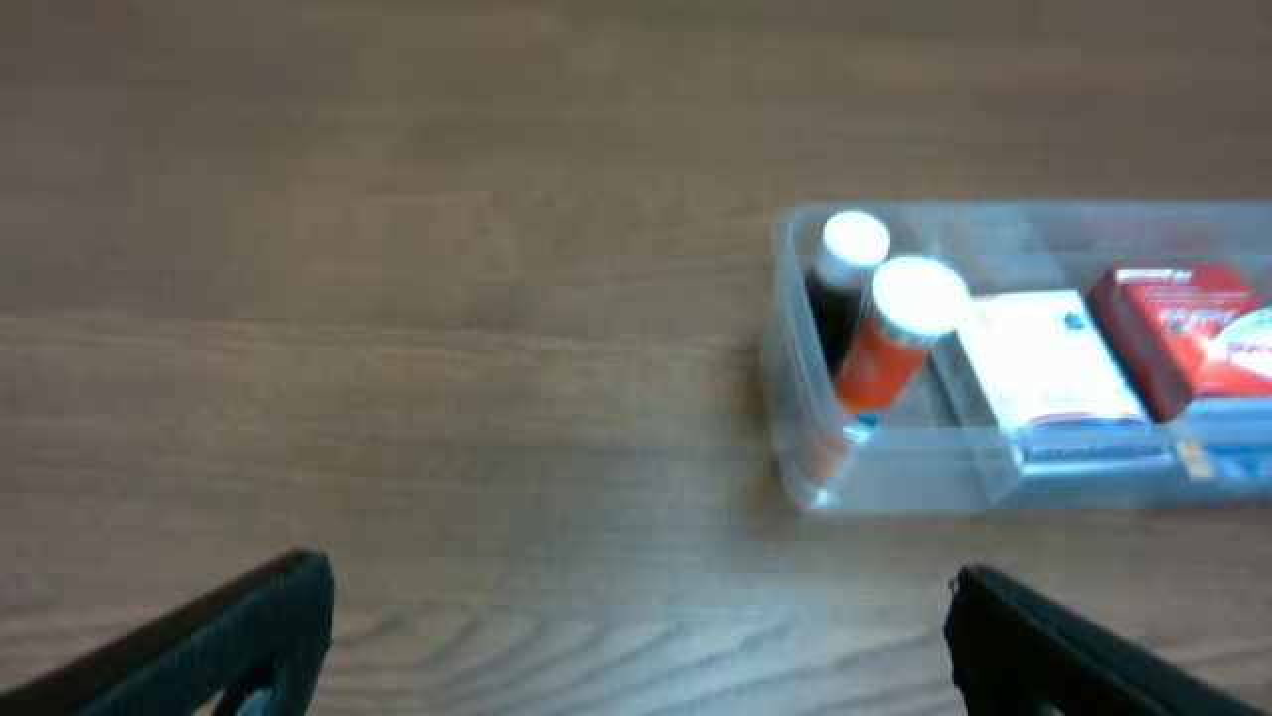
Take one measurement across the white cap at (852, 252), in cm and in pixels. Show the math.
True span ≈ 3.4 cm
Opposite edges: (843, 287), (863, 212)
Apparent span = sqrt((863 - 843)^2 + (287 - 212)^2) = 78 px
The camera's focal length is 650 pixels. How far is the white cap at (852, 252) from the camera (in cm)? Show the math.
Depth = focal length * true span / apparent span = 650 * 3.4 / 78 = 28.3 cm
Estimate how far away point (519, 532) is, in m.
0.313
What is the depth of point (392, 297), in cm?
39.2
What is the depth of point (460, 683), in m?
0.274
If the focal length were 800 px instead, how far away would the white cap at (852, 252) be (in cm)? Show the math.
Depth = focal length * true span / apparent span = 800 * 3.4 / 78 = 34.9 cm
